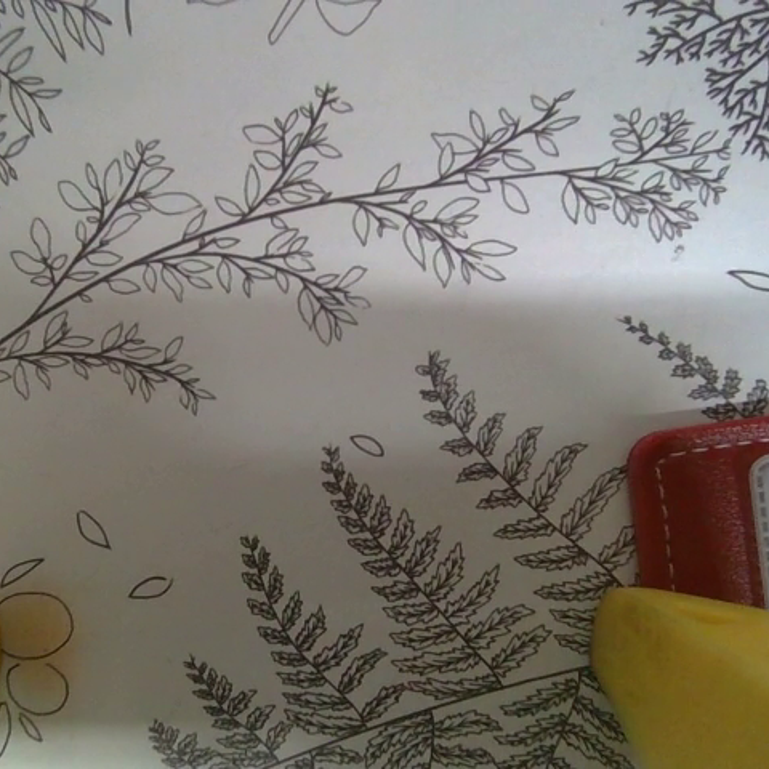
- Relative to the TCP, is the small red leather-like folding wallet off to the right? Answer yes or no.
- yes
